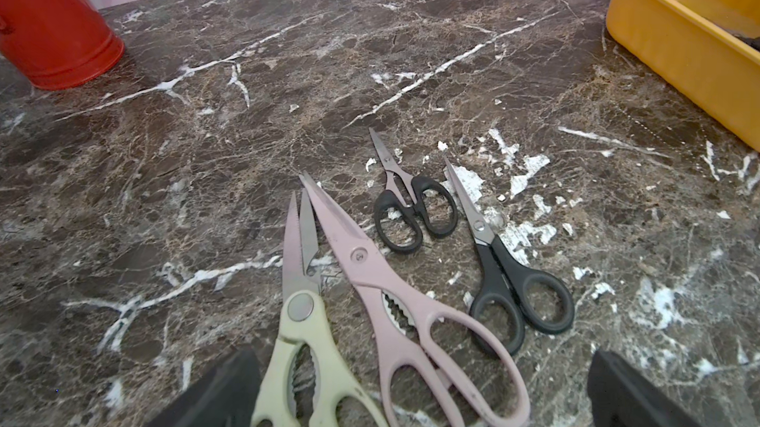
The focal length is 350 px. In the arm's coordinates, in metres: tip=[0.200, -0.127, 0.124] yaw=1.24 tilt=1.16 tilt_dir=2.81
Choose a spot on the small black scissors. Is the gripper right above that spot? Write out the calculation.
Small black scissors: at (392, 200)
Spot straight below the gripper: (421, 422)
Error right in the picture: about -0.022 m
Error up in the picture: about 0.126 m
Picture right, in the arm's axes = (cos(yaw), sin(yaw)) = (cos(1.24), sin(1.24)) = (0.325, 0.946)
Picture up, in the arm's axes = (-sin(yaw), cos(yaw)) = (-0.946, 0.325)
Move = error right * picture right + error up * picture up = -0.022 * (0.325, 0.946) + 0.126 * (-0.946, 0.325) = (-0.126, 0.020) m
New position = tip + move = (0.200, -0.127) + (-0.126, 0.020) = (0.074, -0.107) m
Length of the move = sqrt((-0.126)^2 + 0.020^2) = 0.128 m
Lined up (within 0.02 m)? 0.128 >= 0.02, so no
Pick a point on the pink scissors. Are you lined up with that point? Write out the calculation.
Pink scissors: at (367, 269)
Spot straight below the gripper: (421, 422)
Error right in the picture: about -0.034 m
Error up in the picture: about 0.075 m
Picture right, in the arm's axes = (cos(yaw), sin(yaw)) = (cos(1.24), sin(1.24)) = (0.325, 0.946)
Picture up, in the arm's axes = (-sin(yaw), cos(yaw)) = (-0.946, 0.325)
Move = error right * picture right + error up * picture up = -0.034 * (0.325, 0.946) + 0.075 * (-0.946, 0.325) = (-0.082, -0.008) m
New position = tip + move = (0.200, -0.127) + (-0.082, -0.008) = (0.118, -0.135) m
Length of the move = sqrt((-0.082)^2 + (-0.008)^2) = 0.082 m
Lined up (within 0.02 m)? 0.082 >= 0.02, so no
